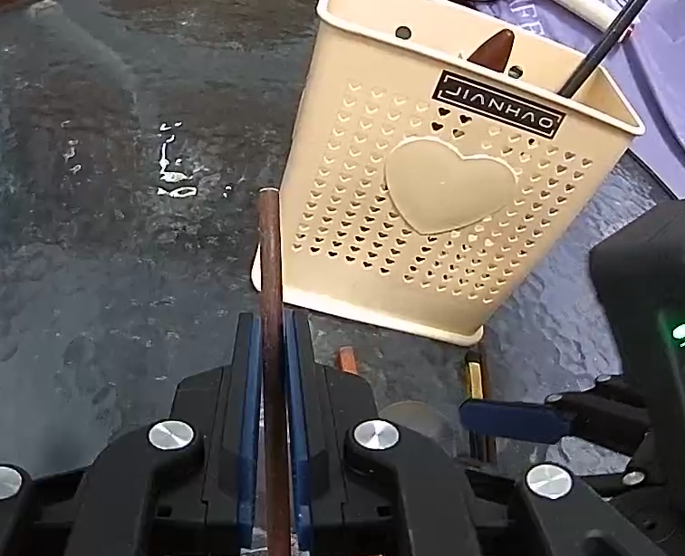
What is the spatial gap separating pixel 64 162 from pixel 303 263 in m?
0.167

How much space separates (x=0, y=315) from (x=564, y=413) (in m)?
0.259

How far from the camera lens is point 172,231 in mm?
303

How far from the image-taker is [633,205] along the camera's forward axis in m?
0.492

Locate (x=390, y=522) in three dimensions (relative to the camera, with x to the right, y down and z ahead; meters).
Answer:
(0.007, 0.035, 0.074)

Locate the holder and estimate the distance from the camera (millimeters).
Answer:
[449,210], 238 millimeters

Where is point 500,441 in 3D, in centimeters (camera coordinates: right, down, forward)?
(8.4, 8.8, 27.8)

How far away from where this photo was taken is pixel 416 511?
71 mm

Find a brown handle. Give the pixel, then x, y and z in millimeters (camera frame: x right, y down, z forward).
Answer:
(495, 45), at (58, -82, 185)

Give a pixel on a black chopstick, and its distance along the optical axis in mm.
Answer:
[621,28], 231 mm

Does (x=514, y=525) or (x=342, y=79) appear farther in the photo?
(x=342, y=79)

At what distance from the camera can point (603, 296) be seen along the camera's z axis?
0.130 m

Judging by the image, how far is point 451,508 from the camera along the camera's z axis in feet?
0.236

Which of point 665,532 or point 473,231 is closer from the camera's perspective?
point 665,532

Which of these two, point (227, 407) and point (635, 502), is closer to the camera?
point (227, 407)

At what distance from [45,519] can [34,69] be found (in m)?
0.399

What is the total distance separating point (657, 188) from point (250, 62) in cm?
44.7

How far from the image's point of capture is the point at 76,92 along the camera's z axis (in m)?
0.356

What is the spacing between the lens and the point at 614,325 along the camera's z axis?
130 millimetres

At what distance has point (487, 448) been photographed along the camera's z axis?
0.267 meters
